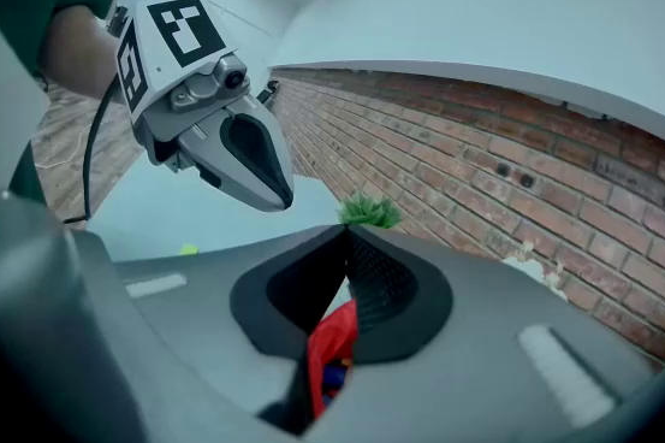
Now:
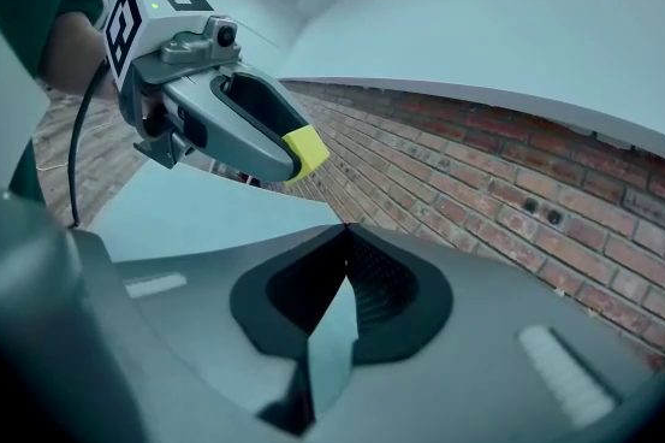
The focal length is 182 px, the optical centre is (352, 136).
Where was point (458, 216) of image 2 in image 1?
[437, 181]
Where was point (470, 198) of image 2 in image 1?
[447, 165]
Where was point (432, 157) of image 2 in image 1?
[413, 130]
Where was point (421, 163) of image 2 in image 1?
[404, 136]
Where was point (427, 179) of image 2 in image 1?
[409, 151]
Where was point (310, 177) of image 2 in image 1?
[305, 158]
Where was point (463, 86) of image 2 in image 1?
[439, 63]
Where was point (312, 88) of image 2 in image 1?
[304, 74]
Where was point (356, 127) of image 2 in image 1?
[346, 107]
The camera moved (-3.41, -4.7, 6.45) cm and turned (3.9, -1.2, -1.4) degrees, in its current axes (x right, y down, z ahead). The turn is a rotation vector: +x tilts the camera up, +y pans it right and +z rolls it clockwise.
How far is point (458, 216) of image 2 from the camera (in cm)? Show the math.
Same point in image 1: (437, 181)
Lens distortion: too large to triangulate
Depth by eye ~ 48.8 cm
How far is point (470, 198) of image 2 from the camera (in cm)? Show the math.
Same point in image 1: (447, 165)
Lens distortion: too large to triangulate
Depth by eye ~ 48.3 cm
